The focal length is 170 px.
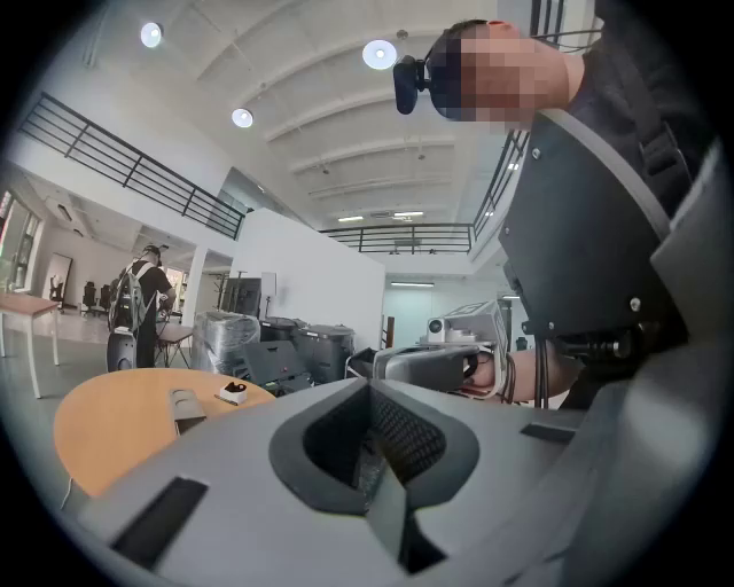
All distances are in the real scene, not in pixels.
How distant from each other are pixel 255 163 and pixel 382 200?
493.4 centimetres

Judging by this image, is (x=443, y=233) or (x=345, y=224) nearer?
(x=443, y=233)

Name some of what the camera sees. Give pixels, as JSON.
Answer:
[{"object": "box", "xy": [184, 408]}]

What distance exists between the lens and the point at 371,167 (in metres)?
5.231

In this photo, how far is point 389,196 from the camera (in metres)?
6.472

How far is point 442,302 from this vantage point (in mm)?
5083

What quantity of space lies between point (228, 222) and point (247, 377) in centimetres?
511.4

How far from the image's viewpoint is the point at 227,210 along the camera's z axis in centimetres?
410.4

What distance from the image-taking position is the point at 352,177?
5686 mm

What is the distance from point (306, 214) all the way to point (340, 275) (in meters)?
5.391

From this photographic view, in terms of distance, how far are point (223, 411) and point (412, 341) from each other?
16.495 ft

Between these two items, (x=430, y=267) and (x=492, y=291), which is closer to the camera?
(x=430, y=267)

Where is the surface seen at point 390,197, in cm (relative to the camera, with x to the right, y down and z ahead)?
(92.7, -383.0, 652.8)

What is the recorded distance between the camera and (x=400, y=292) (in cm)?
545.6

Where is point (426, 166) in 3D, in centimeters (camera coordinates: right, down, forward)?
(192.8, -413.2, 484.4)

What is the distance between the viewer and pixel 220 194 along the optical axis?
510.1 centimetres

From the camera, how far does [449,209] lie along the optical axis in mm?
6454
